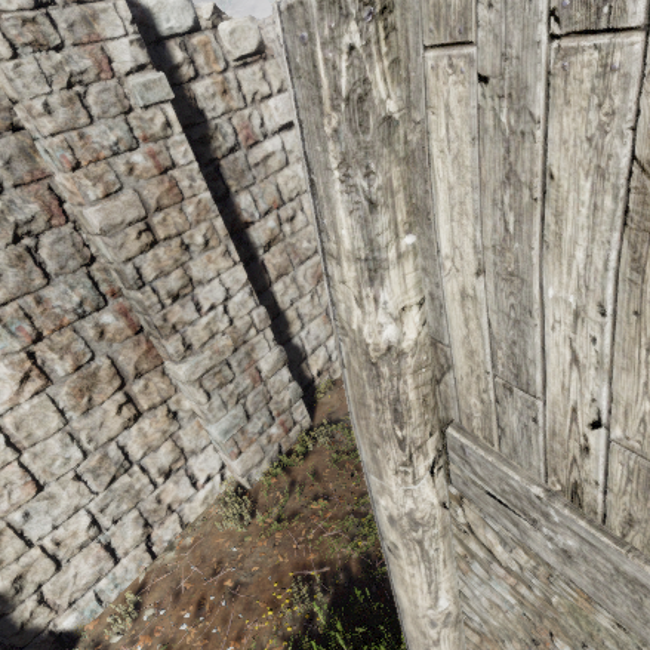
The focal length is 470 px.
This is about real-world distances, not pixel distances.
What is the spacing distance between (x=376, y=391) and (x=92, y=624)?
560 centimetres

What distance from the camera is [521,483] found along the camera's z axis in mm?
2039

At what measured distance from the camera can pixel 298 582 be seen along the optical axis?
5.47m

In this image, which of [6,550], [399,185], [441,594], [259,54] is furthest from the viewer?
[259,54]

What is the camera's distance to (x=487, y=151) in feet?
4.71

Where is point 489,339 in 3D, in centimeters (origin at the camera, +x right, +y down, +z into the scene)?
(66, 5, 187)

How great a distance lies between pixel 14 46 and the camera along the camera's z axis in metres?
4.01

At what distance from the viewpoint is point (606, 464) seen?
1643 millimetres

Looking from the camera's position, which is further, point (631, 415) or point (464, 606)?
point (464, 606)

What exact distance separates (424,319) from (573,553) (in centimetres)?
112

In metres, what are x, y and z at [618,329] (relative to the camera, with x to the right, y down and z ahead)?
(0.87, 0.01, 1.35)

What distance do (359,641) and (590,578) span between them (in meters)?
3.48

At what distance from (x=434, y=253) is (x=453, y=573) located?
2288mm

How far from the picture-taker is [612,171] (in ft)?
3.73

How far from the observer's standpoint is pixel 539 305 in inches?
61.6

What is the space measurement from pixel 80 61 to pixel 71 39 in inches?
7.4

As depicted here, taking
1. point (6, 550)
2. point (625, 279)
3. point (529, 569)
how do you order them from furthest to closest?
point (6, 550), point (529, 569), point (625, 279)

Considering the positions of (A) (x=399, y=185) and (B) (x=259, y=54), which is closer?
(A) (x=399, y=185)

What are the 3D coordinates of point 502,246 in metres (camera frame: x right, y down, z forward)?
(0.62, -0.28, 1.58)

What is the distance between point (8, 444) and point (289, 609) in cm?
323

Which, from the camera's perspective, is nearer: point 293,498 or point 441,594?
point 441,594

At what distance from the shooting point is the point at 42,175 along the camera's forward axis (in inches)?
185

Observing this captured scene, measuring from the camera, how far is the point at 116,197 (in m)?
4.84
